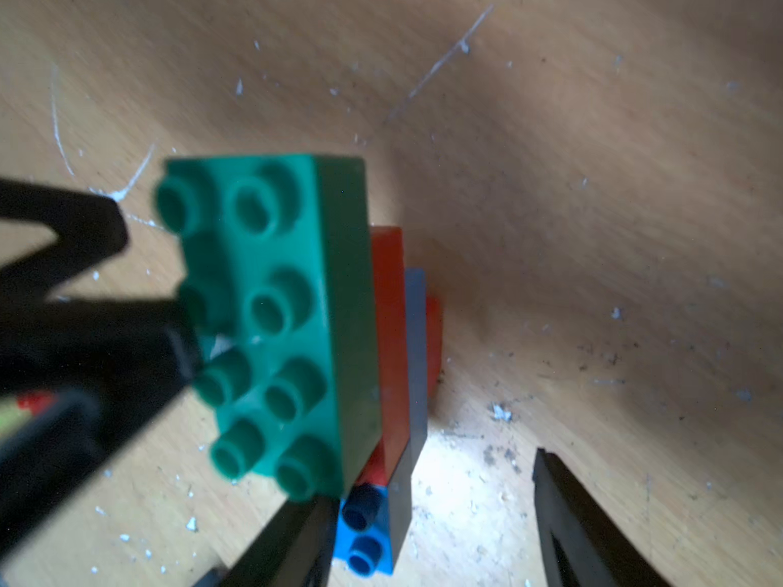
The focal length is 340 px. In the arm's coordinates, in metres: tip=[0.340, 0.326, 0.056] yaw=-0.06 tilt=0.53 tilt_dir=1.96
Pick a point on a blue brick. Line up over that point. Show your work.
Blue brick: at (377, 507)
Spot straight below the gripper: (456, 414)
Gap right in the picture ≈ -0.010 m
Gap up in the picture ≈ -0.003 m
Picture right, in the arm's axes = (cos(yaw), sin(yaw)) = (cos(-0.06), sin(-0.06)) = (0.998, -0.060)
Picture up, in the arm's axes = (-sin(yaw), cos(yaw)) = (0.060, 0.998)
Move = gap right × picture right + gap up × picture up = -0.010 × (0.998, -0.060) + (-0.003) × (0.060, 0.998) = (-0.010, -0.002) m
Target = tip + move = (0.340, 0.326) + (-0.010, -0.002) = (0.330, 0.324) m
Distance to move = √((-0.010)² + (-0.002)²) = 0.010 m
Lined up before moving (within 0.02 m)? 0.010 < 0.02, so yes
